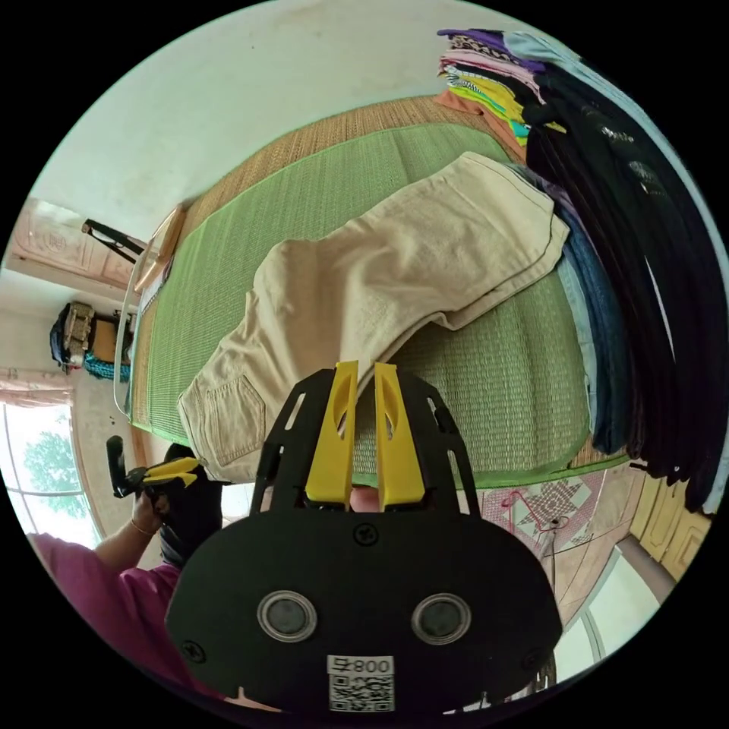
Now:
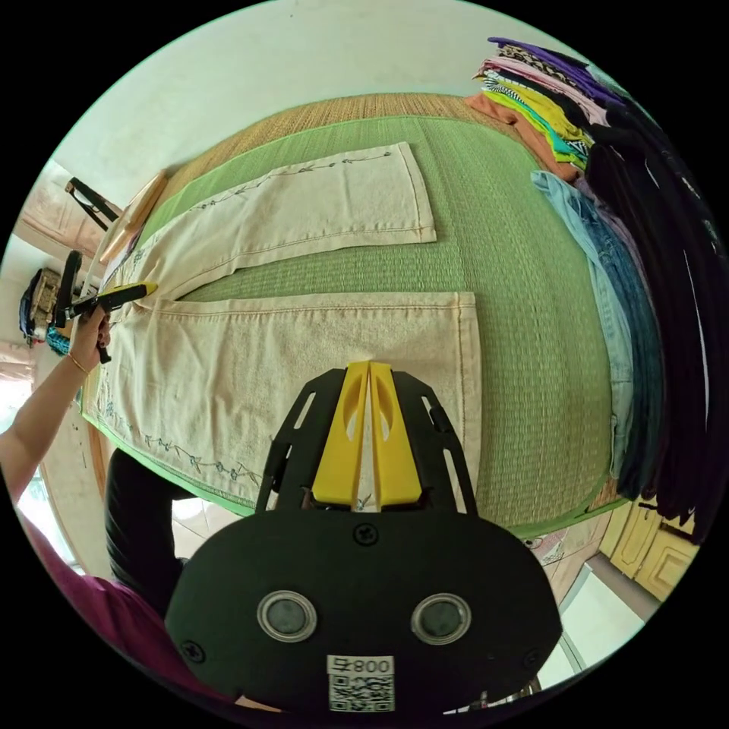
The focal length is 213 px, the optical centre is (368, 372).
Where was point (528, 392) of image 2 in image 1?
[488, 356]
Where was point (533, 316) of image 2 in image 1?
[490, 294]
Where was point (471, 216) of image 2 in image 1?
[435, 219]
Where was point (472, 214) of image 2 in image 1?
[436, 216]
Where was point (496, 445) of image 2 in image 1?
[463, 400]
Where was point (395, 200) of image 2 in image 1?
[373, 217]
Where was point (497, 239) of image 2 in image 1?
[457, 235]
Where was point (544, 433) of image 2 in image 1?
[507, 389]
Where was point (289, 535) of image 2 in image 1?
on the gripper
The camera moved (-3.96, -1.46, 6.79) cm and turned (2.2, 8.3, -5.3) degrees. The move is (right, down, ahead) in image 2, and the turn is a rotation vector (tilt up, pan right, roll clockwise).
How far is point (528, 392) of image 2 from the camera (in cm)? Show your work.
Same point in image 1: (488, 356)
Lens distortion: too large to triangulate
Depth by eye ≈ 15.0 cm
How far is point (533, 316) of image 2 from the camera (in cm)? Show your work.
Same point in image 1: (490, 294)
Lens distortion: too large to triangulate
Depth by eye ≈ 15.6 cm
